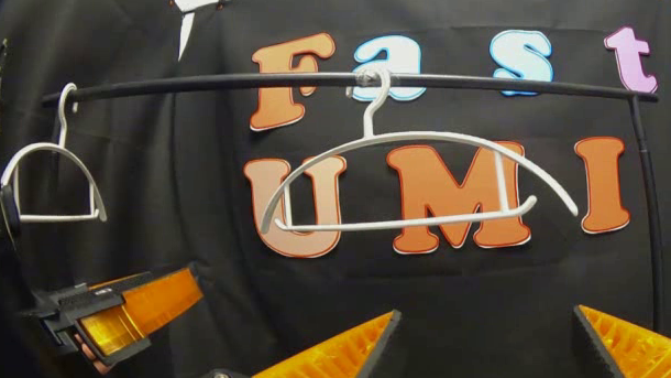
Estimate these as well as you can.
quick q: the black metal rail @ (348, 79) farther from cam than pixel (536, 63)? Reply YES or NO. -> NO
